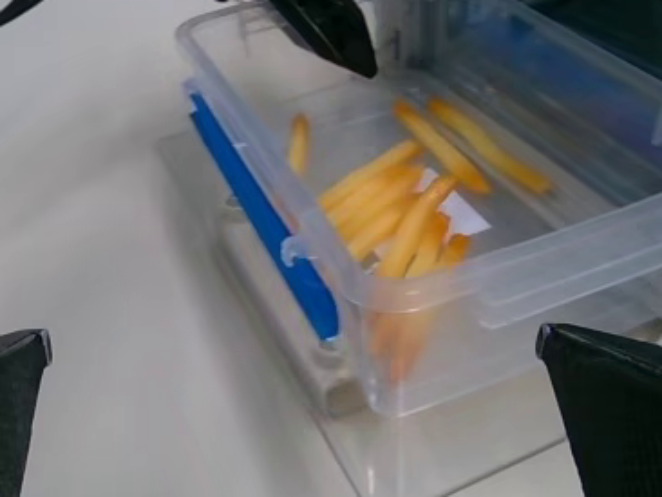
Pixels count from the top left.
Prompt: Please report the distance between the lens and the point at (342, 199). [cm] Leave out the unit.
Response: 31.3

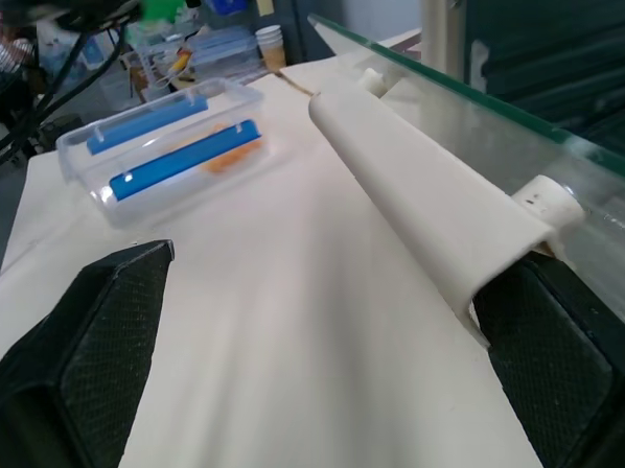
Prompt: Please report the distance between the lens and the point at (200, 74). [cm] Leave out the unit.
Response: 113.1

